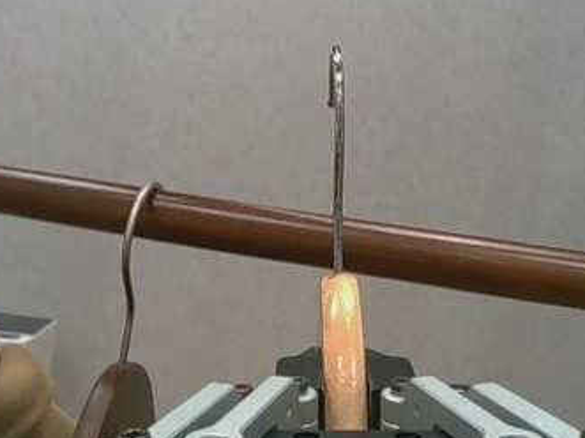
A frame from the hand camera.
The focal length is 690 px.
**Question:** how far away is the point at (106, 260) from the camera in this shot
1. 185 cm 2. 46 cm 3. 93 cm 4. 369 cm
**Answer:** 1. 185 cm

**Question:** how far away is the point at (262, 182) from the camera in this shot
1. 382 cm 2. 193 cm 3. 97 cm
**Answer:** 2. 193 cm

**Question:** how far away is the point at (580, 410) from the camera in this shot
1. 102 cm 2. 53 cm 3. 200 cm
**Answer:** 3. 200 cm

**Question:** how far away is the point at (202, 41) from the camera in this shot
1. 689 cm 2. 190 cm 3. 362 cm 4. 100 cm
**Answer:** 2. 190 cm

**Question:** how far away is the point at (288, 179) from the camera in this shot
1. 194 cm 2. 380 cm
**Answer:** 1. 194 cm

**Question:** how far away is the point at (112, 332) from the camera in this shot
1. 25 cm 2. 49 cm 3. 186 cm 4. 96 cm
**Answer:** 3. 186 cm

